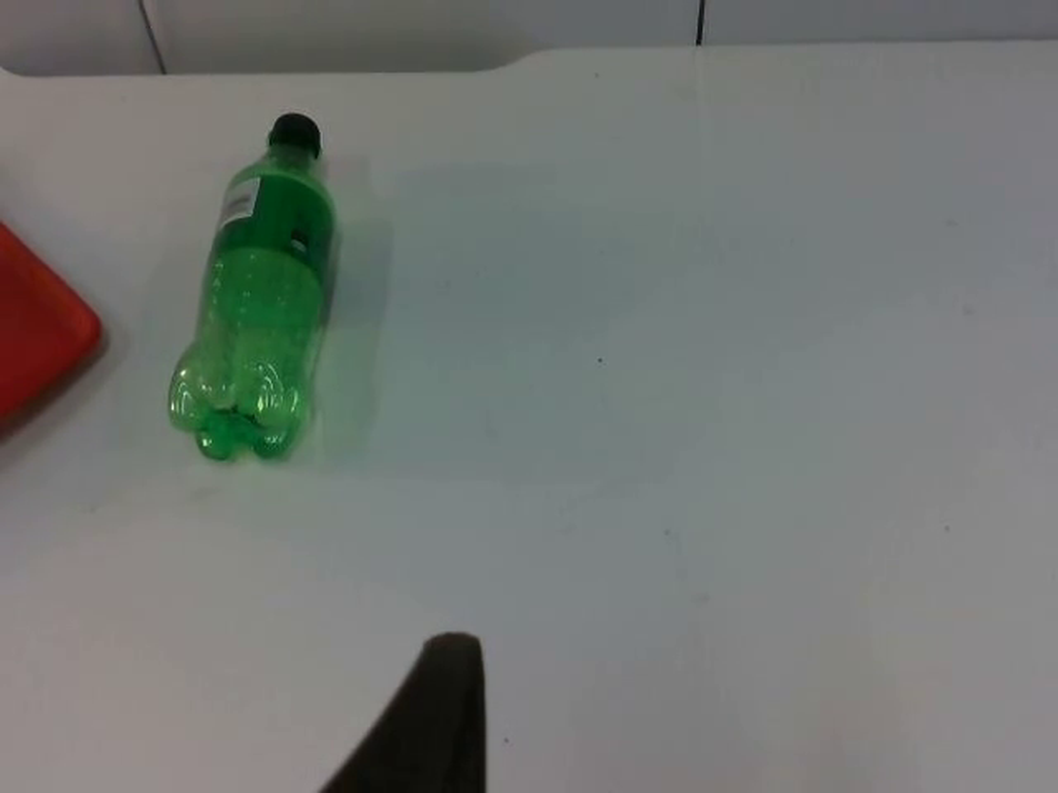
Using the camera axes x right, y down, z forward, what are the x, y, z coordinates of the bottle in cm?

(-13.2, -1.7, 46.7)

